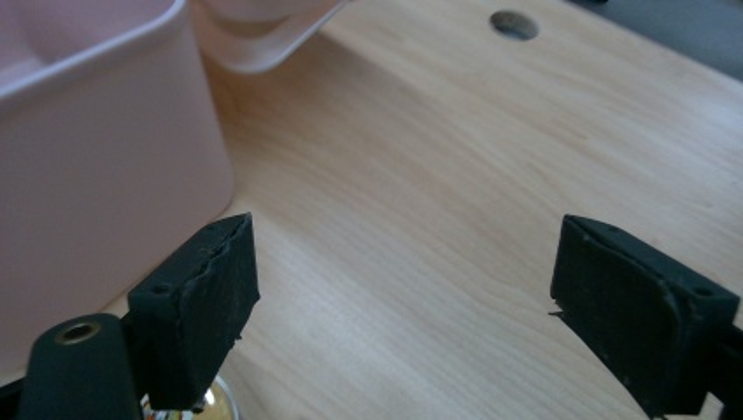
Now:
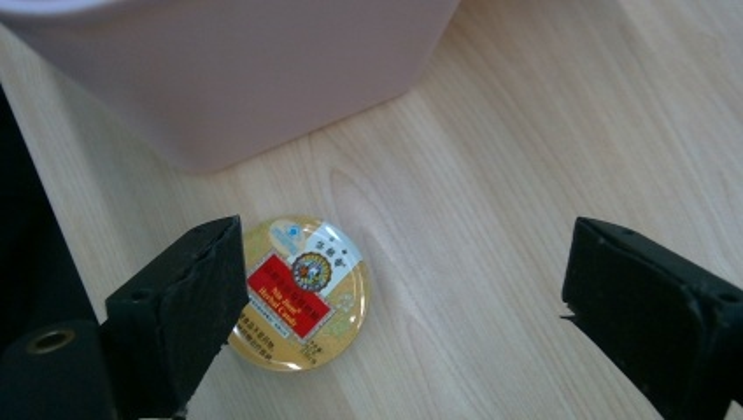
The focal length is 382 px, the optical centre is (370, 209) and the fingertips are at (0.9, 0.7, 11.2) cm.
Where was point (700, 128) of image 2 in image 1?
[497, 137]
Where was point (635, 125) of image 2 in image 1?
[445, 154]
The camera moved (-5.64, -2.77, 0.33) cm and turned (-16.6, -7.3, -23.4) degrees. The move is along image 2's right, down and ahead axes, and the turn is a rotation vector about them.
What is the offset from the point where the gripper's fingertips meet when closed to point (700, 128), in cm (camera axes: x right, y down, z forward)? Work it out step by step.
In image 1: (497, 137)
Lens distortion: small
With the camera's turn undone = (497, 137) rotated by (16.6, 7.3, 23.4) degrees = (612, 86)
Parallax in x = 612 - 700 = -88 px
Pixels from centre = 612 - 370 = 242 px
Depth = (focal length * move right - pixels from centre * move ahead) / parallax = (382 * (-5.64) - 242 * 0.33) / (-88) = (-2154.48 - 79.86) / (-88) = -2234.34 / (-88) = 25.4 cm
Right of the camera = (x - centre x) * depth / focal length = (700 - 370) * 25.4 / 382 = 21.9 cm
Down from the camera = (y - centre y) * depth / focal length = (128 - 209) * 25.4 / 382 = -5.4 cm
From the fingertips = (right, down, depth) - fingertips = (21.9, -5.4, 25.4) - (0.9, 0.7, 11.2) = (21.0, -6.1, 14.2) cm
Between the fingers? no
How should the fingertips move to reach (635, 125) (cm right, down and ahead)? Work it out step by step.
In image 1: (445, 154)
Lens distortion: small
With the camera's turn undone = (445, 154) rotated by (16.6, 7.3, 23.4) degrees = (546, 82)
Parallax in x = 546 - 635 = -89 px
Pixels from centre = 546 - 370 = 176 px
Depth = (focal length * move right - pixels from centre * move ahead) / parallax = (382 * (-5.64) - 176 * 0.33) / (-89) = (-2154.48 - 58.08) / (-89) = -2212.56 / (-89) = 24.9 cm
Right of the camera: about 17.4 cm
Down from the camera: about -5.6 cm
From the fingertips = (right, down, depth) - fingertips = (17.4, -5.6, 24.9) - (0.9, 0.7, 11.2) = (16.5, -6.3, 13.7) cm
Between the fingers? no
